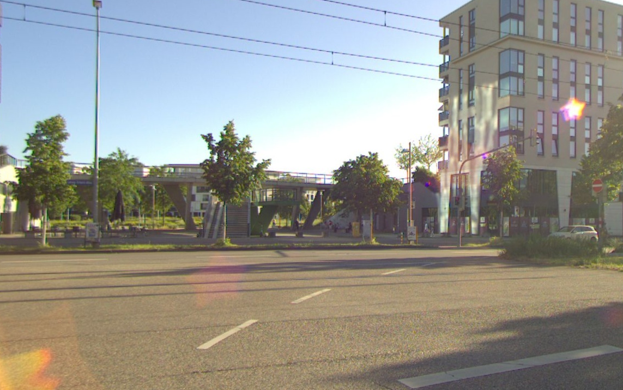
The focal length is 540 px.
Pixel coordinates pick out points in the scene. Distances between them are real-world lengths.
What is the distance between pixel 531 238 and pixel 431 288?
11530mm

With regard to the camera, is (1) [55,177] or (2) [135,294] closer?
(2) [135,294]

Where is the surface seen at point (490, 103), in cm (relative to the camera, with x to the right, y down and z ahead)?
(1878, -924, 5501)

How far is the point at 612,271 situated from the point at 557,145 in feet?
153

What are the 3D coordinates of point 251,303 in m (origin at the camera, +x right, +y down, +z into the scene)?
(-0.91, 1.61, 8.40)

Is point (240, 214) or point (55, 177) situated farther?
point (240, 214)

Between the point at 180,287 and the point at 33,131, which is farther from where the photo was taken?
the point at 33,131

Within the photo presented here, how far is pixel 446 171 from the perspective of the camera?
6235 cm

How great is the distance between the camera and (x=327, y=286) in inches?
397

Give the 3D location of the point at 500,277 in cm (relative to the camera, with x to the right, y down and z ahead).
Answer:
(416, 174, 1142)

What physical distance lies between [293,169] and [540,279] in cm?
6034

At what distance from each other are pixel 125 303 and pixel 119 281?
289 cm

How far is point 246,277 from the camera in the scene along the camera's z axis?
11.2 m

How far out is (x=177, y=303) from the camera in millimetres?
8183

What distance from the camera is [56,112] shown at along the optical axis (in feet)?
87.6

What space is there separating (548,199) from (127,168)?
147 ft

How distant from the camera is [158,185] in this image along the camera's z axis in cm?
7850

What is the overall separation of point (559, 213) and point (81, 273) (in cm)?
5266

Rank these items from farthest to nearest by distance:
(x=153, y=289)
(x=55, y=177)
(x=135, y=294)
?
(x=55, y=177)
(x=153, y=289)
(x=135, y=294)

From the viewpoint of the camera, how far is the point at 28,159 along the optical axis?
26061 millimetres

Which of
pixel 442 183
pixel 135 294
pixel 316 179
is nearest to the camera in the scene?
pixel 135 294

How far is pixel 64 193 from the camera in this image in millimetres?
26553

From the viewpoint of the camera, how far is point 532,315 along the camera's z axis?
7353 mm
